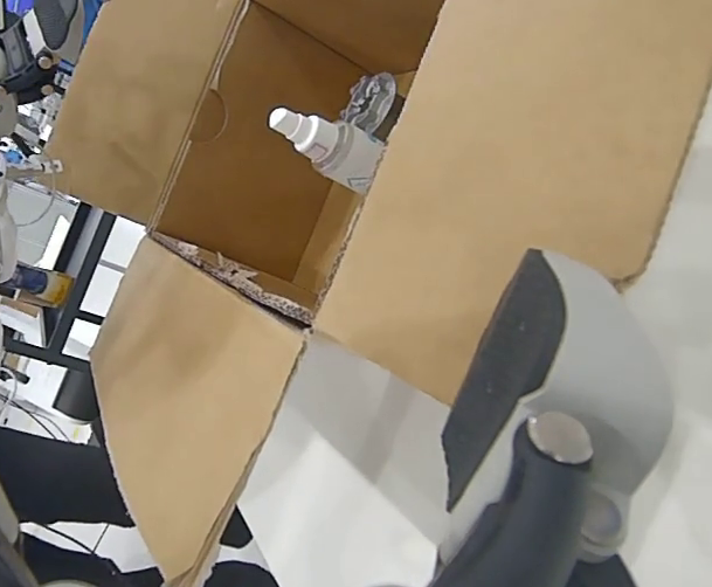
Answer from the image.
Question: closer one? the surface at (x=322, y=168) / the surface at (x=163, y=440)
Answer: surface at (x=163, y=440)

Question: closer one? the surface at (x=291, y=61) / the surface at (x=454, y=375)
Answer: surface at (x=454, y=375)

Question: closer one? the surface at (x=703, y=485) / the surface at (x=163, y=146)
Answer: surface at (x=703, y=485)

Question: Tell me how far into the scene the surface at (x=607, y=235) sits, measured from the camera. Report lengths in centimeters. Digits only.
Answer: 15.9

